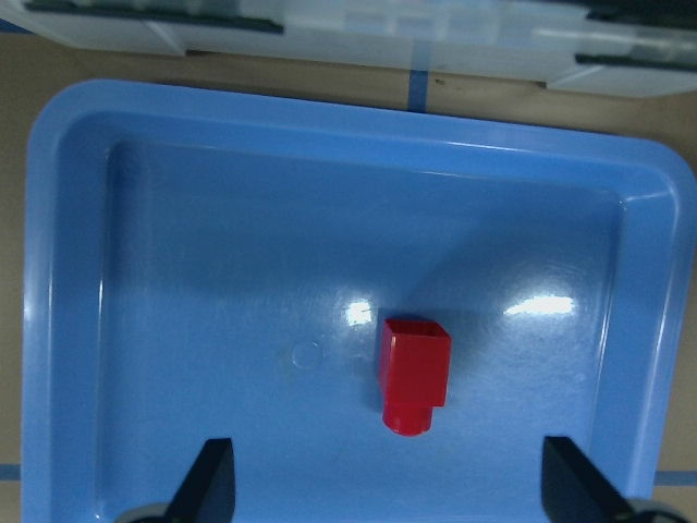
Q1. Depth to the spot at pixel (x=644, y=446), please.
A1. The camera is 27.8 cm from the spot at pixel (x=644, y=446).

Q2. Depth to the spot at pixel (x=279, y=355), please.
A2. The camera is 28.2 cm from the spot at pixel (x=279, y=355).

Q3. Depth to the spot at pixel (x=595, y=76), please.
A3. The camera is 23.4 cm from the spot at pixel (x=595, y=76).

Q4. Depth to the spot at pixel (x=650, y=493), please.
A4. The camera is 28.0 cm from the spot at pixel (x=650, y=493).

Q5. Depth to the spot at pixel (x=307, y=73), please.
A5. The camera is 26.3 cm from the spot at pixel (x=307, y=73).

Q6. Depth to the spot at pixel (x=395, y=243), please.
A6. The camera is 27.9 cm from the spot at pixel (x=395, y=243).

